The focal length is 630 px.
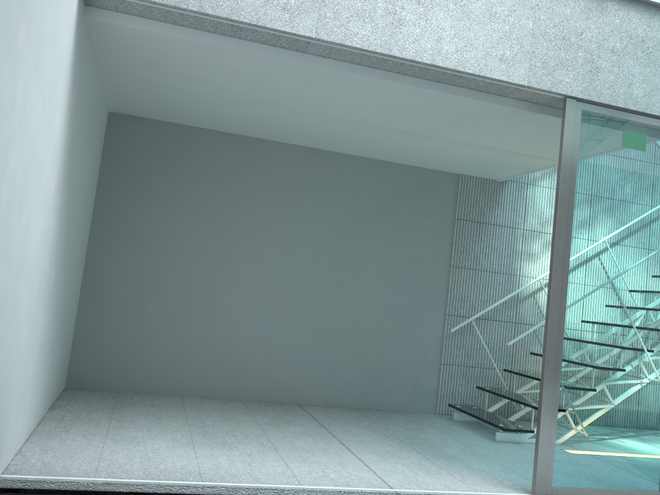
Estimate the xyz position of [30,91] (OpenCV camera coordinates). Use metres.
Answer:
(-0.98, -0.51, 2.03)

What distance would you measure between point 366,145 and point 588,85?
176 centimetres

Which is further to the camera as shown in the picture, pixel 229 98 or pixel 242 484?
pixel 229 98

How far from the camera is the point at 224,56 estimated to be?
315 centimetres

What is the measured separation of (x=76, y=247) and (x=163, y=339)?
1.04 meters

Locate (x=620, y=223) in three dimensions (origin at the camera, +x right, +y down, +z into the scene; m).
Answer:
(1.55, -0.13, 3.36)

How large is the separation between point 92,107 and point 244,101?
2.96 ft

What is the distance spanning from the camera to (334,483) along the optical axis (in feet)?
9.72

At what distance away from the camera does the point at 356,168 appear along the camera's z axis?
5.06m

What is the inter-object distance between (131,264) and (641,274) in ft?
10.9

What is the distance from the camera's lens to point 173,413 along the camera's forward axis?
402 cm

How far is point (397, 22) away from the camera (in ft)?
9.91

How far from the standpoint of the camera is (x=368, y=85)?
335 cm

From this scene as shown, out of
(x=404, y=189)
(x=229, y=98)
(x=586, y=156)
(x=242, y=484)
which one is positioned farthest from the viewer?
(x=404, y=189)

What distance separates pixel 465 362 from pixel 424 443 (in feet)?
4.45

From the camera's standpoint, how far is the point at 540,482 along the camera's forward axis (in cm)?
316

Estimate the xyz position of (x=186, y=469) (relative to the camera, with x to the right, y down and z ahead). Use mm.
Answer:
(-656, 1015, 2890)

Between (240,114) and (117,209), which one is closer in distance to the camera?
(240,114)

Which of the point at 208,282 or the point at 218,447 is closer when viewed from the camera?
the point at 218,447

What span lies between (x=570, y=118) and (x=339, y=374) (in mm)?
2648

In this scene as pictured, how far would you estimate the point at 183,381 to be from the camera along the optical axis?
4.63 meters

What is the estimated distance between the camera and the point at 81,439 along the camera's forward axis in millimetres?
3174

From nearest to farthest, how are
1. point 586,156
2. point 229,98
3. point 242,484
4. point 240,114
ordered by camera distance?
point 242,484, point 586,156, point 229,98, point 240,114
